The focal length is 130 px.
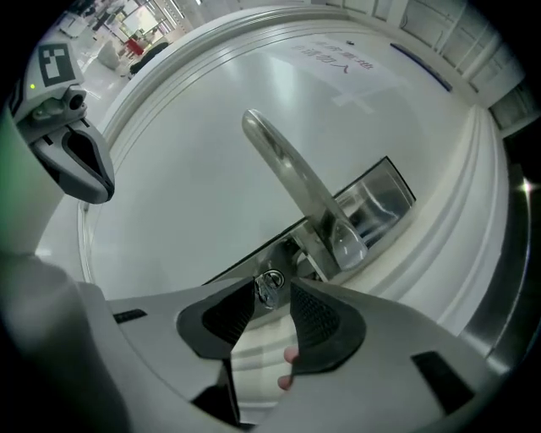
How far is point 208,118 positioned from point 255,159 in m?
0.13

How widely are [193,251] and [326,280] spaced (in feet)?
0.56

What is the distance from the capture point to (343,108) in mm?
138

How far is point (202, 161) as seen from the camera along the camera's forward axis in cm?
16.8

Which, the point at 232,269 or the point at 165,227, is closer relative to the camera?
the point at 232,269

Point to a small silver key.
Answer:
[269, 289]

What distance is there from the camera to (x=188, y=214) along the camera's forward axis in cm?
16.4

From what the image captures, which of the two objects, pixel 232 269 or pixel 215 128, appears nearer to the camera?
pixel 232 269

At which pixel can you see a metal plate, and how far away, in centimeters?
[376,199], 11.9 centimeters

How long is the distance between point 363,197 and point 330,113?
0.415 ft

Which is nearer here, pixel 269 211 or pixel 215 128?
pixel 269 211

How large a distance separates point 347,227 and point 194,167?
207 millimetres

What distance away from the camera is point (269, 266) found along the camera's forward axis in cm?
13.0

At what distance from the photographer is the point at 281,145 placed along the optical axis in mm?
75

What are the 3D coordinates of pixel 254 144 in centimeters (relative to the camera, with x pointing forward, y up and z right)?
(8.9, 5.5, -1.4)

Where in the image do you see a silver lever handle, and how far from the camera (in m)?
(292, 183), 0.077 m

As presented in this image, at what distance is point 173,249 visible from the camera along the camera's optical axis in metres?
0.16

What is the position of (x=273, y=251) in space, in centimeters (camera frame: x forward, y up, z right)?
(13.1, -3.8, 0.2)

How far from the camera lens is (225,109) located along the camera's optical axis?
17.0 cm

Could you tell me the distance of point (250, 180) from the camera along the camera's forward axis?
0.15m
